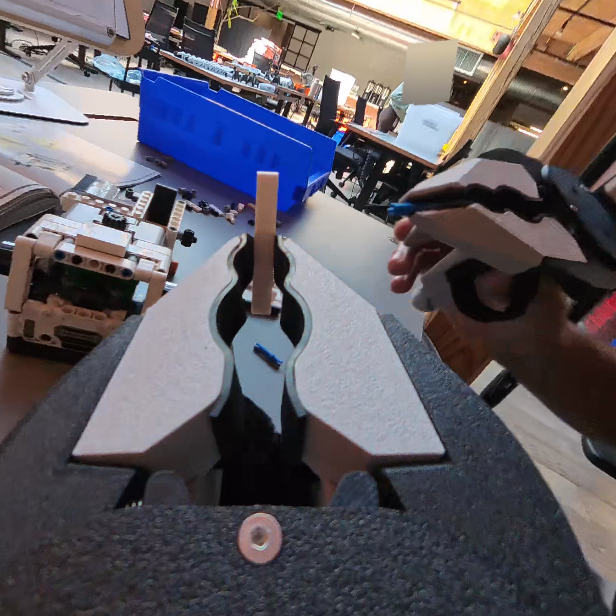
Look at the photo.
The point at (x=185, y=135) sits 0.51 m from the camera.
The point at (x=406, y=478) lies at roughly 0.07 m from the camera.
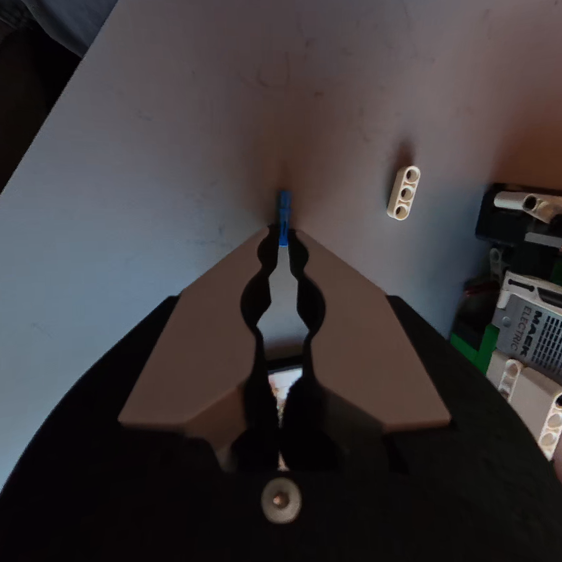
The point at (x=272, y=115) sits 0.14 m from the camera.
The point at (x=499, y=356) lies at roughly 0.14 m from the camera.
